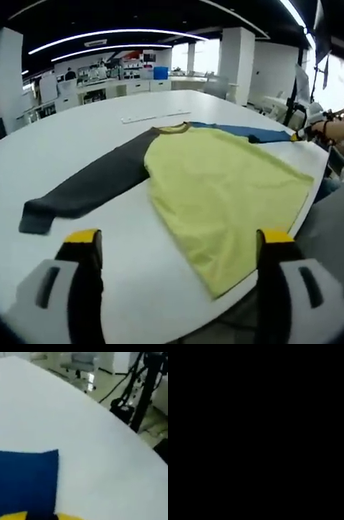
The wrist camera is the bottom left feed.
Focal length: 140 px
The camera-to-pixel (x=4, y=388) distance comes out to 33 cm.
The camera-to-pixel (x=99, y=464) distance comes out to 17 cm.
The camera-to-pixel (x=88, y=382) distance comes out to 269 cm.
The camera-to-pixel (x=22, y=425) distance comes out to 21 cm.
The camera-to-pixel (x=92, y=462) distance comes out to 17 cm.
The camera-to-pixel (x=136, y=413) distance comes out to 46 cm.
